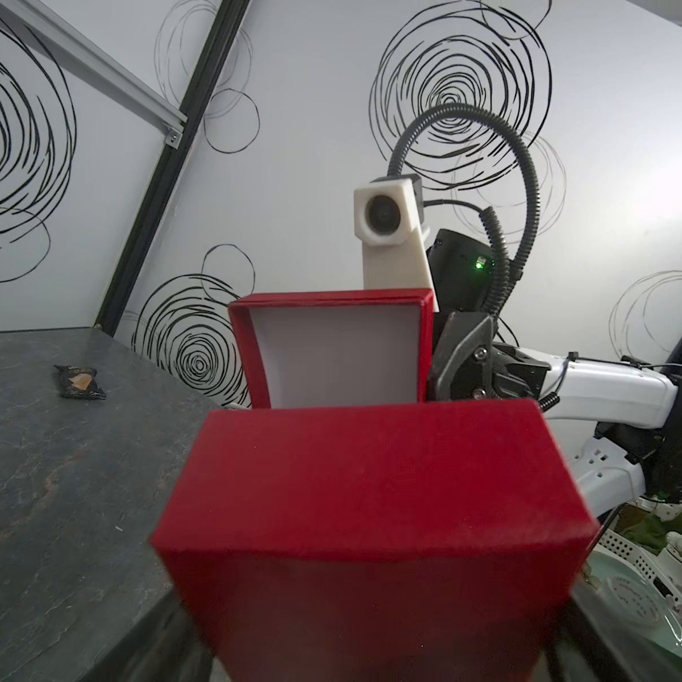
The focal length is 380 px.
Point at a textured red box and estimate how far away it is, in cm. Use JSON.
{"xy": [370, 543], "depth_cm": 7.3}
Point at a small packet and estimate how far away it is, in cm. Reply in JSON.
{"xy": [78, 385], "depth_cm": 55.4}
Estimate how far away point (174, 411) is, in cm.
64.8
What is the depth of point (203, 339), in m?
0.803
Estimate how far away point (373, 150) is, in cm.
72.1
